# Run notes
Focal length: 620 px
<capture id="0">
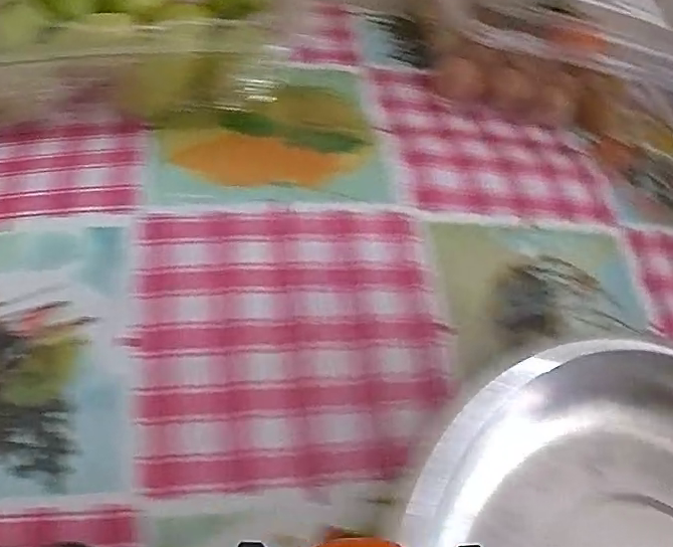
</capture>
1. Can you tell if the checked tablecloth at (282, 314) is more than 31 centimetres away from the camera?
no
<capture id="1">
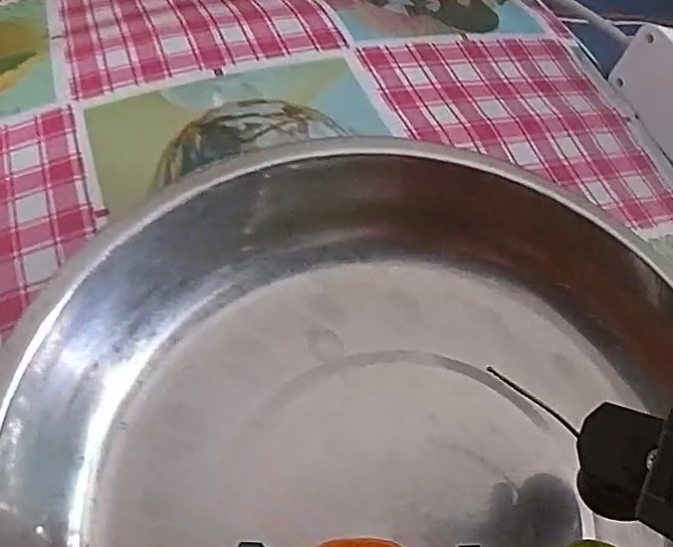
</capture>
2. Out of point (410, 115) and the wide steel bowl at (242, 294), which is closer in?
wide steel bowl at (242, 294)
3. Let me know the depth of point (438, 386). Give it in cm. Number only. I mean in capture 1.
18.4
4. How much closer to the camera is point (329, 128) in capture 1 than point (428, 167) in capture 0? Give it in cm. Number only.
6.6
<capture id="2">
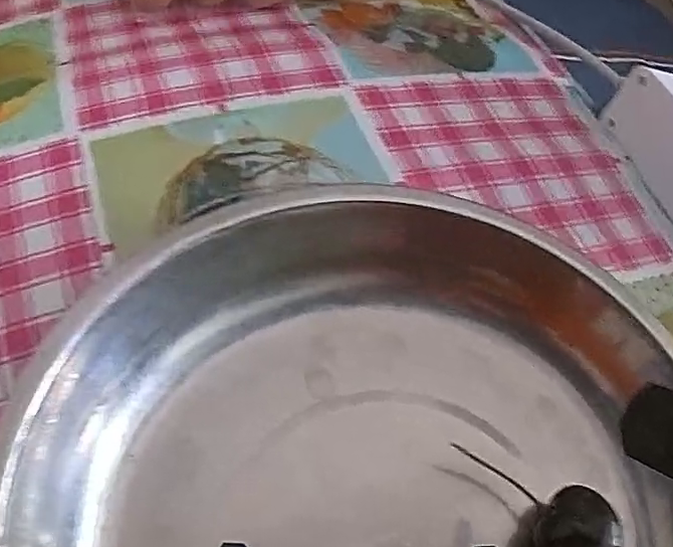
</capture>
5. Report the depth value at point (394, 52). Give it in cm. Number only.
30.2
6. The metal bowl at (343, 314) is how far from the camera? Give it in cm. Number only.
20.7
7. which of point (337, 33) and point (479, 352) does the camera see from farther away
point (337, 33)
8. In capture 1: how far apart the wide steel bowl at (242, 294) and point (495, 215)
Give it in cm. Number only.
8.5
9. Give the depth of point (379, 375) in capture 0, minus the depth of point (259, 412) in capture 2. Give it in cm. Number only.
4.9
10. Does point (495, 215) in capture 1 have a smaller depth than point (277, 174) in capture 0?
yes
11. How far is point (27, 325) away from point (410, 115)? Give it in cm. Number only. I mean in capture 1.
17.0
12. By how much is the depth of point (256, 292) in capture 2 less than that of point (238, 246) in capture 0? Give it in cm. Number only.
5.8
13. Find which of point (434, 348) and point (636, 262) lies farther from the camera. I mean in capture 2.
point (636, 262)
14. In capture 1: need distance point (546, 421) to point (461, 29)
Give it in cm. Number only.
20.2
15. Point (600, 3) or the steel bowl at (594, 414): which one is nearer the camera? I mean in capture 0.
steel bowl at (594, 414)
